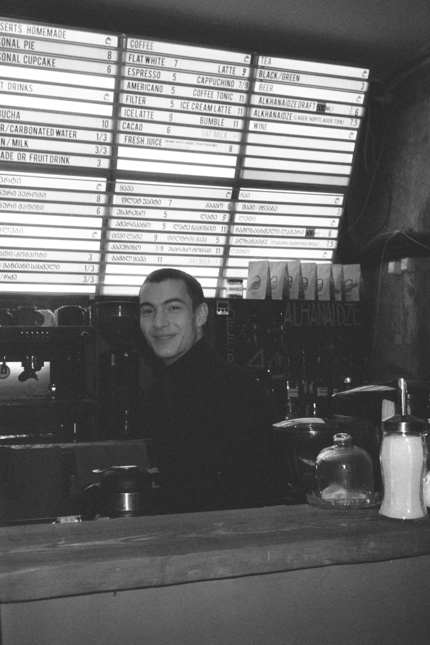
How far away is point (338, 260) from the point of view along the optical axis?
4.96 m

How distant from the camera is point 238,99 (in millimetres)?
4023

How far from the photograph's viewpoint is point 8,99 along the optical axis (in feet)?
12.1

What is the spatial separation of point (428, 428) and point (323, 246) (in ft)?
9.98

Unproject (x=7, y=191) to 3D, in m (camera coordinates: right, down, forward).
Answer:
(-1.27, -0.80, 3.83)

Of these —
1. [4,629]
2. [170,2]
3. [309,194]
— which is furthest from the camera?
[309,194]

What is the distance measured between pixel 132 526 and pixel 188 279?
1.35 m

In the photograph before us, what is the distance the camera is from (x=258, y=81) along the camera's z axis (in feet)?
13.2

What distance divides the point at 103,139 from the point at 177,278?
5.71ft

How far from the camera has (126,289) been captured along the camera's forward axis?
416cm

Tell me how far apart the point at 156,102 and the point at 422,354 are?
2331 mm

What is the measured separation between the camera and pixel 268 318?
171 inches

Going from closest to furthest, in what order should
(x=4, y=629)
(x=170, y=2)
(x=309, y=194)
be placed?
(x=4, y=629) < (x=170, y=2) < (x=309, y=194)

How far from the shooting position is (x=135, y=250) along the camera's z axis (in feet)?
13.5

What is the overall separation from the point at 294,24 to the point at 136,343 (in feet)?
7.32

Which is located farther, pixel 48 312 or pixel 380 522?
pixel 48 312

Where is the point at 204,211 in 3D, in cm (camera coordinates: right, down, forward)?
(-7, -74, 421)

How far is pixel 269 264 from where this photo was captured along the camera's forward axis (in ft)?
14.3

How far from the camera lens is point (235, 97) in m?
4.02

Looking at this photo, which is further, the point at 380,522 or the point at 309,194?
the point at 309,194

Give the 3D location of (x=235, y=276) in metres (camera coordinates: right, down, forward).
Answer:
(0.15, -0.32, 4.43)

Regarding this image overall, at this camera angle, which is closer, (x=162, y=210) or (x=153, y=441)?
(x=153, y=441)

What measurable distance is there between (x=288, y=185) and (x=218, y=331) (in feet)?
3.64
